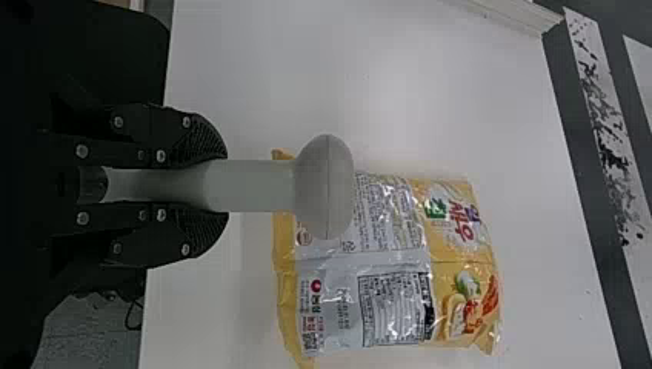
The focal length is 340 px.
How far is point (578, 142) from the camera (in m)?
1.951
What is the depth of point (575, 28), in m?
2.292
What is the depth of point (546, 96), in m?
0.559
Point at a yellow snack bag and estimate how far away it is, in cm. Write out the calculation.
Location: (394, 285)
Opposite edges: (378, 175), (392, 345)
Span in pixels = sqrt((392 - 378)^2 + (345 - 175)^2) = 171 px
Physical span: about 14.2 cm
Distance from the camera = focal length * physical span / span in pixels = 340 * 14.2 / 171 = 28.2 cm
